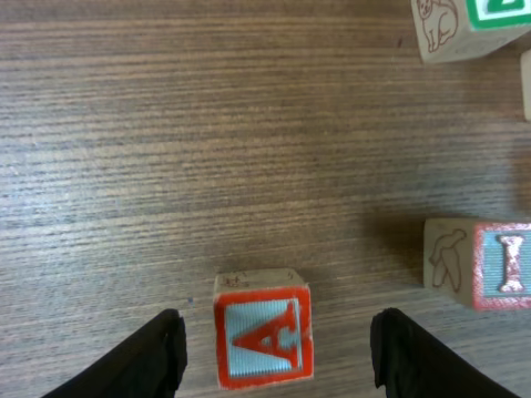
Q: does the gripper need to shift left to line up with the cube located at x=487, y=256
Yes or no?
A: No
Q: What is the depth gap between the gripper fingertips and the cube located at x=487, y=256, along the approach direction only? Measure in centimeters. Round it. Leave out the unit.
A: 3
